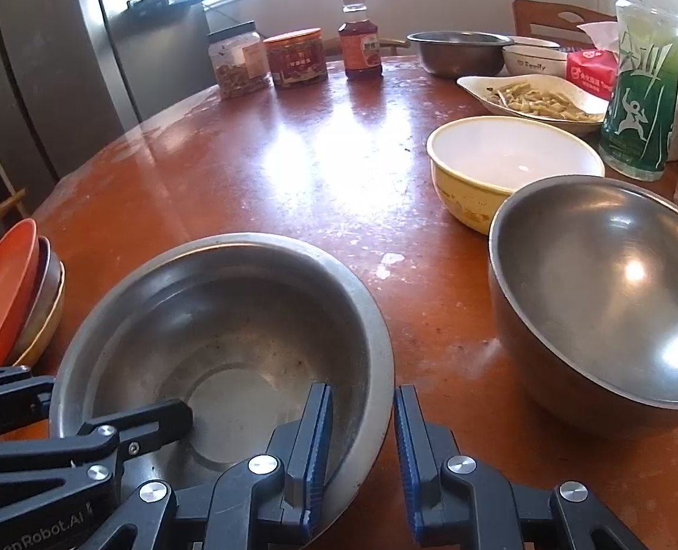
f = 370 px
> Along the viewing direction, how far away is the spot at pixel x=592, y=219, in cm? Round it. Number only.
14
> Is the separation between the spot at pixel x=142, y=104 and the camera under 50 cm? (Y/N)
N
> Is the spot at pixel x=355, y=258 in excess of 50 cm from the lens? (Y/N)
N
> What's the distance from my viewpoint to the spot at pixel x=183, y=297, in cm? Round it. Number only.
17
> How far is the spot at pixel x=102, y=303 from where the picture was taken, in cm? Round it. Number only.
15
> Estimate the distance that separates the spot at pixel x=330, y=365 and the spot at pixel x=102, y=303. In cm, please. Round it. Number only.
12
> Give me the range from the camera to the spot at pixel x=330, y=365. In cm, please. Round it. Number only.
15
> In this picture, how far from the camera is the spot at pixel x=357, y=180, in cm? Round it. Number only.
28
